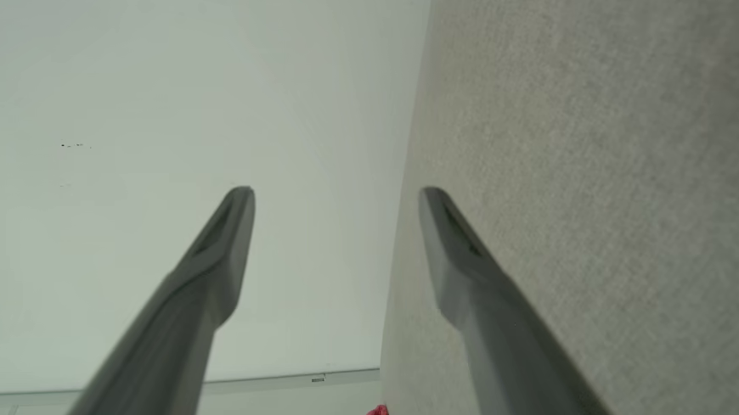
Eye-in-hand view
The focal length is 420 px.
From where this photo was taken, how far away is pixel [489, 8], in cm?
24.3
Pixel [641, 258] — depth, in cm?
15.6
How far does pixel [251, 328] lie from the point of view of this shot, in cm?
97.9
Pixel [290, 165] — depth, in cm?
70.9
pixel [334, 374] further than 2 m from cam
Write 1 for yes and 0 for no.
0
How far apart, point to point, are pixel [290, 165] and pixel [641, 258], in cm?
60.7
